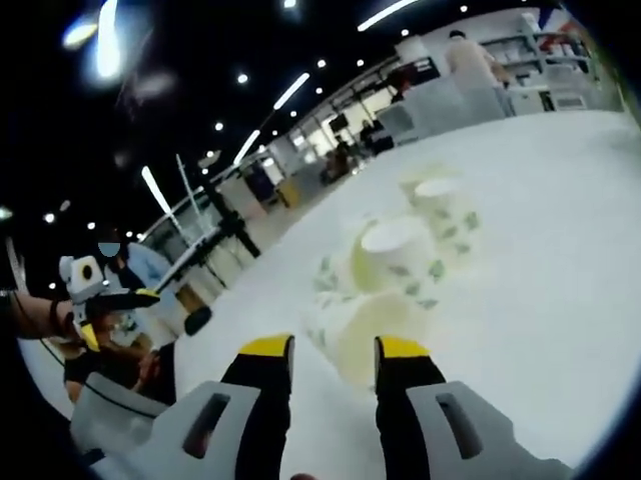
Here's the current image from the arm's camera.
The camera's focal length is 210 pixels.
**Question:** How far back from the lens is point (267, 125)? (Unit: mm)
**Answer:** About 4704 mm.

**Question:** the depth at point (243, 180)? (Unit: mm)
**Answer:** About 5113 mm.

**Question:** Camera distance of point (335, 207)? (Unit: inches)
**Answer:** About 24.7 in.

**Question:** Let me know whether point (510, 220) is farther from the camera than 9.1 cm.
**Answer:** Yep.

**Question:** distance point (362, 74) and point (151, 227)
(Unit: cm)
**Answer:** About 677.5 cm.

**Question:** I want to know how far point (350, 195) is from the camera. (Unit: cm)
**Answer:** About 65.4 cm.

